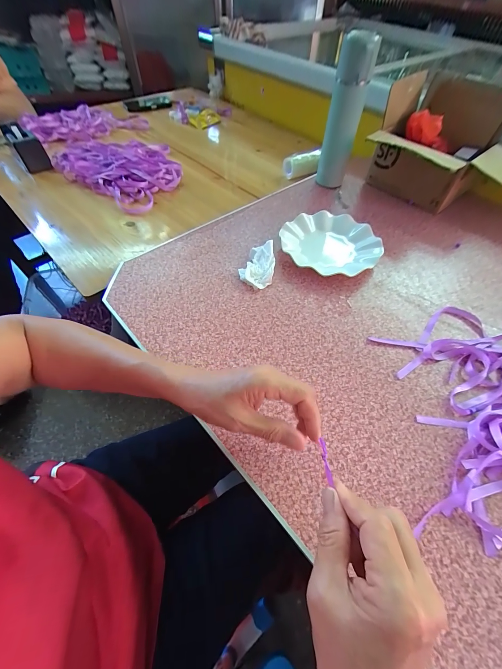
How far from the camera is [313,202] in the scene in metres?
0.626

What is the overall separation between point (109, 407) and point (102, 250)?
708mm

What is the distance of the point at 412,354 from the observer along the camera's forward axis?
0.384 metres

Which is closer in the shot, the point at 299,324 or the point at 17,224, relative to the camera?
the point at 299,324

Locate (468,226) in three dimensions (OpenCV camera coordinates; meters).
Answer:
(0.459, -0.221, 0.563)

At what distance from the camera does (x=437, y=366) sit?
373 mm

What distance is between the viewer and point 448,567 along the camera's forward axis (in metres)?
0.236

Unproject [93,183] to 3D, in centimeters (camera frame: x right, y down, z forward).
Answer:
(-39.1, -37.0, 70.3)

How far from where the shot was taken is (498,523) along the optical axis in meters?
0.259

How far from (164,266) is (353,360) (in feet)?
1.203

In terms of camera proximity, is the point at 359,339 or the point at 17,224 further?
the point at 17,224

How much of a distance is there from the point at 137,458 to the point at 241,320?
298 mm

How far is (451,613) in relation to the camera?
0.711 feet

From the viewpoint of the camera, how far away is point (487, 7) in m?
1.130

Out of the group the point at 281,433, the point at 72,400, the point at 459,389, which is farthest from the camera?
the point at 72,400

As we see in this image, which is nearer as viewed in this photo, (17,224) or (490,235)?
(490,235)

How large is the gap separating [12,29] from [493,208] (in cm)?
271.9

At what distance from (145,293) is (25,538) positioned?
0.341m

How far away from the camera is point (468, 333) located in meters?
0.407

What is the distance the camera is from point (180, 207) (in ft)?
2.280

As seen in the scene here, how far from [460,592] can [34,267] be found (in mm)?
1626

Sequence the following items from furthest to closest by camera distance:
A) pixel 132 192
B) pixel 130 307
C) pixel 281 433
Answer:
pixel 132 192 → pixel 130 307 → pixel 281 433

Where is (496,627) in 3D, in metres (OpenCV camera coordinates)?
(0.222, 0.265, 0.211)
